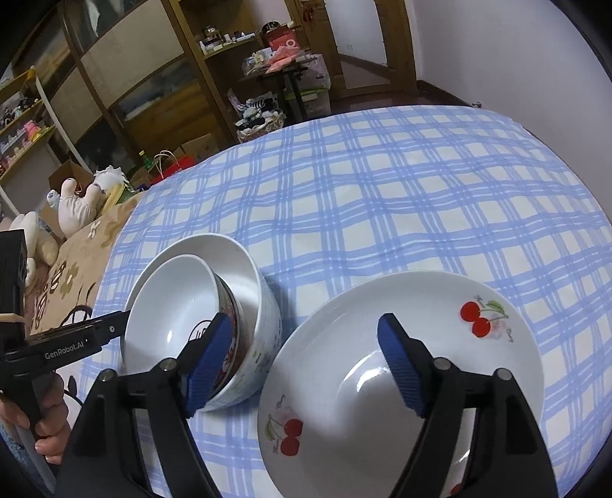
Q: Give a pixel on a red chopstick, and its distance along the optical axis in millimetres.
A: I can't see the red chopstick here.
Q: Camera distance of the cherry-print plate located at (440, 319)?
A: The cherry-print plate located at (440, 319) sits about 139 millimetres away.
Q: Measure the straight-line distance from the spot at pixel (405, 327) to the spot at pixel (219, 217).
A: Somewhere around 257 millimetres.
